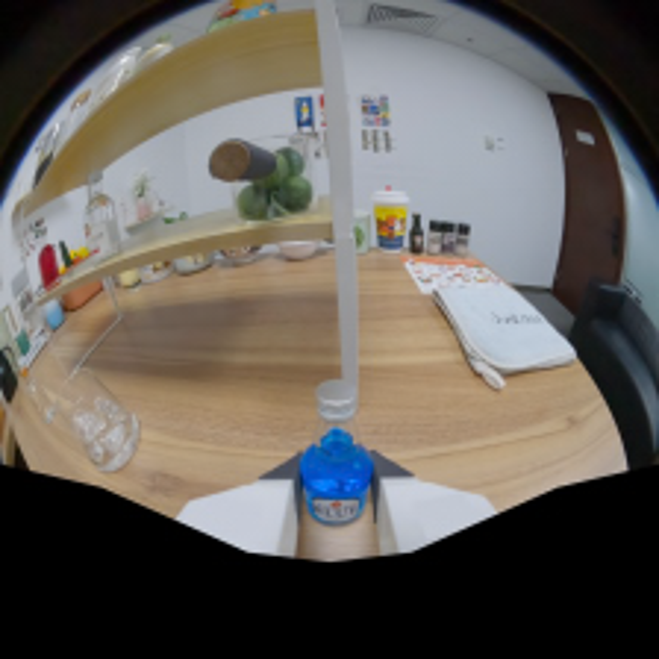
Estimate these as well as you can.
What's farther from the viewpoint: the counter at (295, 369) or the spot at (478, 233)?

The spot at (478, 233)

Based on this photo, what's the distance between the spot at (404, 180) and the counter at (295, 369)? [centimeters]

189.6 centimeters

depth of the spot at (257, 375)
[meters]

0.267 meters

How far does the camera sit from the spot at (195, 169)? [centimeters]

157.2 centimeters

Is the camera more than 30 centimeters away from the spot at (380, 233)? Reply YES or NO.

YES

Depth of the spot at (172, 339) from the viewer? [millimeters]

336 millimeters

